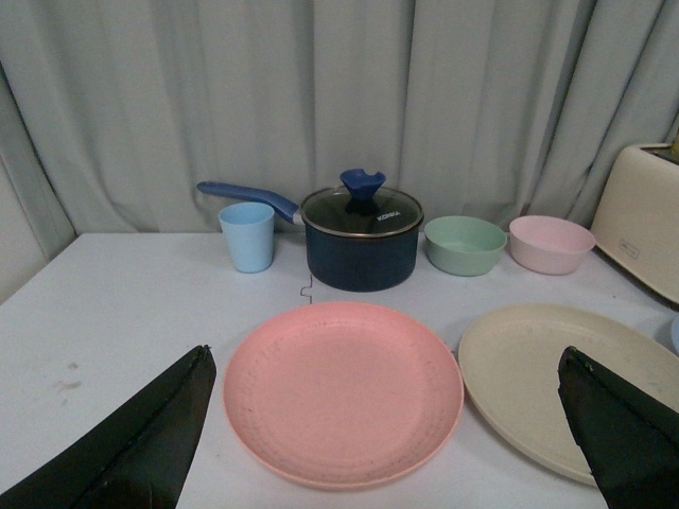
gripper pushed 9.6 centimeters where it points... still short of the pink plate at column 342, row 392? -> yes
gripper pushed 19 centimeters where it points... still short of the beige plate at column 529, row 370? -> yes
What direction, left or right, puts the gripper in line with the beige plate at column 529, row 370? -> right
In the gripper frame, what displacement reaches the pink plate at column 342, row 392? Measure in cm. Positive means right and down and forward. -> -0.6, 25.4, 22.0
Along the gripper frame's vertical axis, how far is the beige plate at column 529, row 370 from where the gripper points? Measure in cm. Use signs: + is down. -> 24.7
